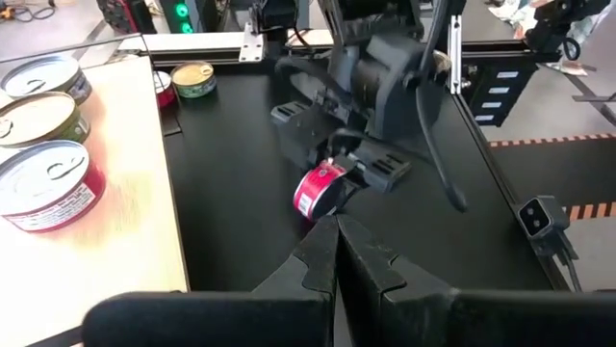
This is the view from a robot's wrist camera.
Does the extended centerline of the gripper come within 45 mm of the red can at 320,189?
No.
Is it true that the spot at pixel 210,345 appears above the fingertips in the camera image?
No.
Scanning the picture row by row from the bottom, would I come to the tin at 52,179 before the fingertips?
No.
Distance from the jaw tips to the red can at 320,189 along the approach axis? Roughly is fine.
About 214 mm.
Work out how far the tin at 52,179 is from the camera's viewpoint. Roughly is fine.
About 282 mm.
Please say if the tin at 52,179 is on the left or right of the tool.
Left.
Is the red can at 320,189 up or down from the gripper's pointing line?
Down.
